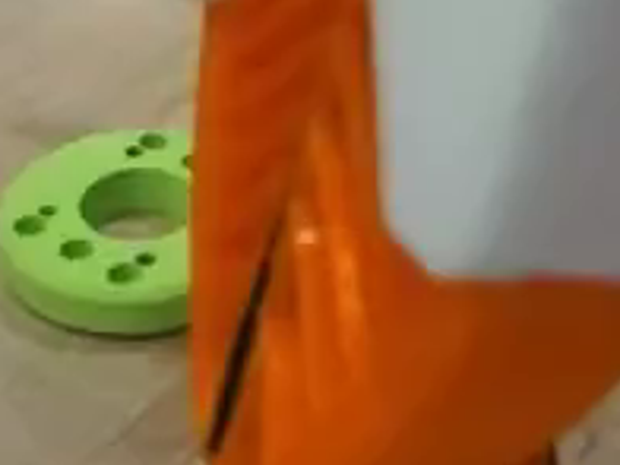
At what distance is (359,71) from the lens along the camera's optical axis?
0.122 metres

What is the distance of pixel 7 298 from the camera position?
15.72 inches

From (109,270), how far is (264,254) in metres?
0.251

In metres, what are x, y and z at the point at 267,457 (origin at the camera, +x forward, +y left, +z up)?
(0.123, 0.004, -0.023)

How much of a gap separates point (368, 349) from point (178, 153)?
0.319m

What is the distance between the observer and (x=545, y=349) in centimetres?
10.4

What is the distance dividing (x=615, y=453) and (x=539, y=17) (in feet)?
0.960

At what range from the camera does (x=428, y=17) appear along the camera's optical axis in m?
0.095

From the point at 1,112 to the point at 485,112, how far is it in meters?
0.411

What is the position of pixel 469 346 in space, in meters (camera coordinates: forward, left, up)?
(0.103, -0.014, -0.010)

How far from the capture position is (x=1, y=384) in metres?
0.373

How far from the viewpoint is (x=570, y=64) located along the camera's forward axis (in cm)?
8.5

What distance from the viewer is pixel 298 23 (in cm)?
14.6

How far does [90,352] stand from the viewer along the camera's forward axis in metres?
0.382

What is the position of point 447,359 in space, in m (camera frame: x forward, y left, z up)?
(0.105, -0.013, -0.012)

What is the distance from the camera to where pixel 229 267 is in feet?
0.513

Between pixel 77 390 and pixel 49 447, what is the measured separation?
22 mm
